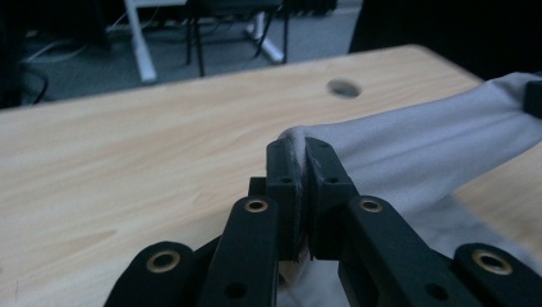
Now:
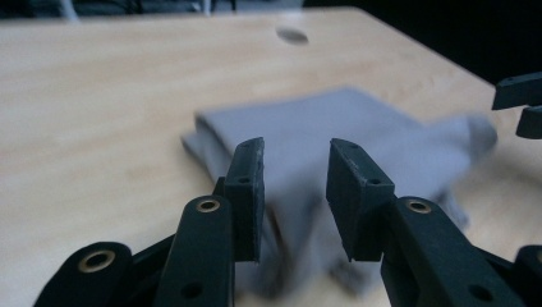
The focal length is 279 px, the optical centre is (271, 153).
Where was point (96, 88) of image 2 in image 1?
[150, 165]
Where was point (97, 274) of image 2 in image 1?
on the gripper
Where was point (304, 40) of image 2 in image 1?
[355, 92]
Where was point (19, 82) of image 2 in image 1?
[88, 161]
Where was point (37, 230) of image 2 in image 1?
out of view
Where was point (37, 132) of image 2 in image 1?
[97, 218]
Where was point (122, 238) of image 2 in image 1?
out of view
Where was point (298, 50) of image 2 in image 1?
[347, 105]
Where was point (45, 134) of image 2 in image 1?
[103, 221]
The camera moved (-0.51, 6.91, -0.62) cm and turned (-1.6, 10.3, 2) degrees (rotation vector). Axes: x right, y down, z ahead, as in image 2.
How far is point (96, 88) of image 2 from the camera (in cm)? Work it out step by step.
Same point in image 1: (150, 165)
Lens distortion: small
Without the rotation = (150, 165) rotated by (1.6, -10.3, -2) degrees = (85, 164)
Parallax in y = 164 − 88 = 76 px
Pixels from centre = 164 − 153 = 11 px
Depth = (focal length × move down − pixels from centre × move ahead) ÷ parallax = (279 × 6.91 − 11 × (-0.62)) ÷ 76 = (1927.89 − (-6.82)) ÷ 76 = 1934.71 ÷ 76 = 25.5 cm
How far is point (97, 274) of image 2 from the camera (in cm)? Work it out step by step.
Same point in image 1: it moves with the camera, so can't triangulate
Estimated depth ≈ 5.3 cm
